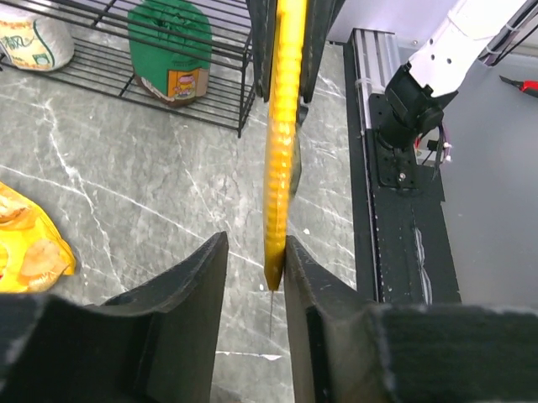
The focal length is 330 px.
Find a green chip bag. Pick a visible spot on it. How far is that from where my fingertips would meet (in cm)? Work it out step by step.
Where the fingertips would meet: at (254, 242), depth ≈ 14.9 cm
Green chip bag: at (174, 77), depth ≈ 48.6 cm
Ahead = object depth - fingertip depth = 48.6 - 14.9 = 33.7 cm
Right of the fingertips ≈ -13.3 cm
Down from the fingertips ≈ -20.5 cm
Total distance = sqrt(ahead^2 + right^2 + down^2) = sqrt(33.7^2 + (-13.3)^2 + (-20.5)^2) = 41.6 cm
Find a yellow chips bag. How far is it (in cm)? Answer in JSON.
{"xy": [36, 256], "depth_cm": 39.9}
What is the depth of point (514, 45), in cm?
66.5
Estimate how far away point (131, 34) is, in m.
0.464
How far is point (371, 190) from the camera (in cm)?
53.3
